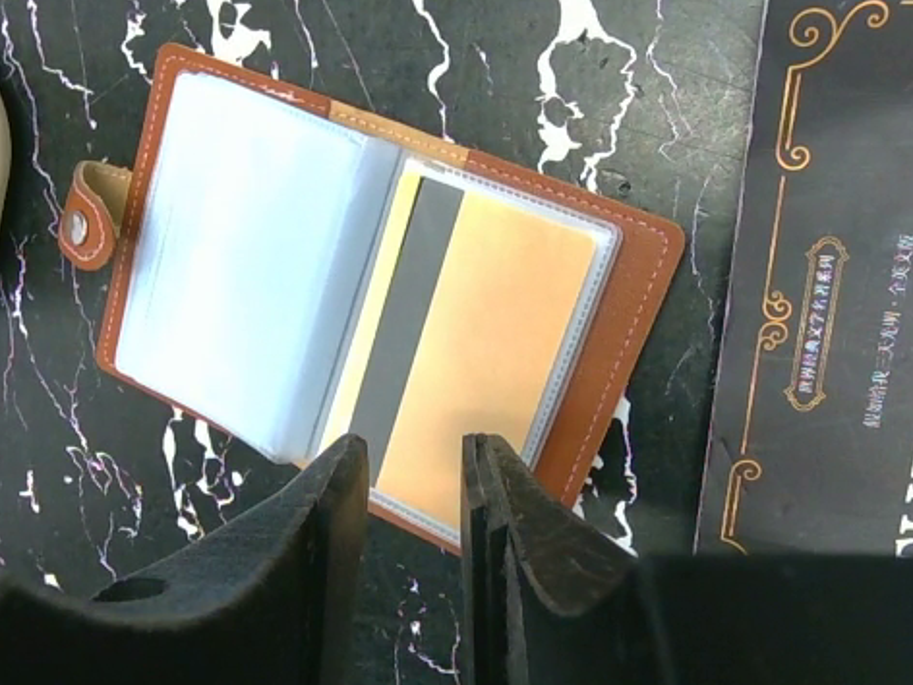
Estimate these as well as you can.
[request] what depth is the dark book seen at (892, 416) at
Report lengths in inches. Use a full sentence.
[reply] In camera coordinates, the dark book seen at (892, 416) has a depth of 6.6 inches.
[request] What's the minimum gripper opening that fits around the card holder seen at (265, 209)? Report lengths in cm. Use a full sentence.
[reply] To grasp the card holder seen at (265, 209), the gripper must open about 9.8 centimeters.
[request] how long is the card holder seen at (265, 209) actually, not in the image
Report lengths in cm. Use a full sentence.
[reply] From one end to the other, the card holder seen at (265, 209) is roughly 15.6 centimeters.
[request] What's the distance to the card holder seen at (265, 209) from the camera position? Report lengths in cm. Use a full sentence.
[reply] The distance from the camera to the card holder seen at (265, 209) is 20.5 centimeters.
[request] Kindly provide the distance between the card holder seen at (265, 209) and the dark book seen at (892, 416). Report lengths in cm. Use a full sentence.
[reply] The Euclidean distance from the card holder seen at (265, 209) to the dark book seen at (892, 416) measures 16.2 centimeters.
